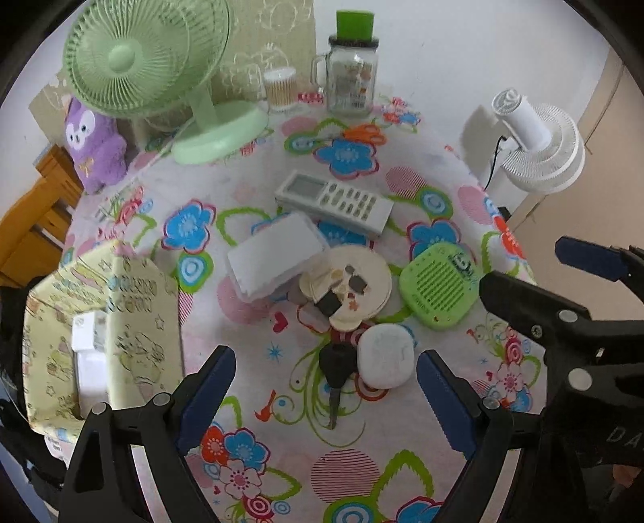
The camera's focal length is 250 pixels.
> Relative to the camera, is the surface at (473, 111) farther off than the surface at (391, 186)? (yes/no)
yes
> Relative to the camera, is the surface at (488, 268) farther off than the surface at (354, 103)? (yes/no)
no
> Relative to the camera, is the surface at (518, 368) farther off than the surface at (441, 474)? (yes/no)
yes
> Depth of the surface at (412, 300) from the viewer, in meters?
0.210 meters
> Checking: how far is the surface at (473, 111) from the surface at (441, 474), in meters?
0.794 meters
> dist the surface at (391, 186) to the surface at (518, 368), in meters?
0.251 meters
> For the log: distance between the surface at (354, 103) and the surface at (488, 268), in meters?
0.298 meters
